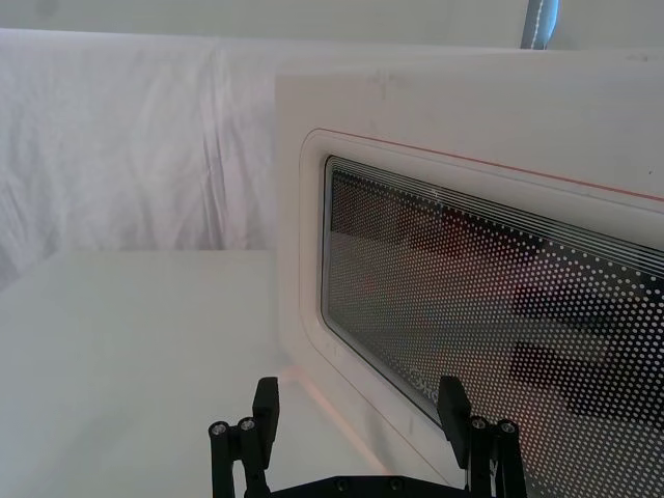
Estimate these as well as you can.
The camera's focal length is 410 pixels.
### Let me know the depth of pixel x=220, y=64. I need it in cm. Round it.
Roughly 60 cm.

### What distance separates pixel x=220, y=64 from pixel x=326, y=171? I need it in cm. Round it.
Roughly 44 cm.

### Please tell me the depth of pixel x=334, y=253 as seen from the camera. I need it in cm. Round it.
Roughly 28 cm.

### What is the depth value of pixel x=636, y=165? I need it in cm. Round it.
Roughly 12 cm.

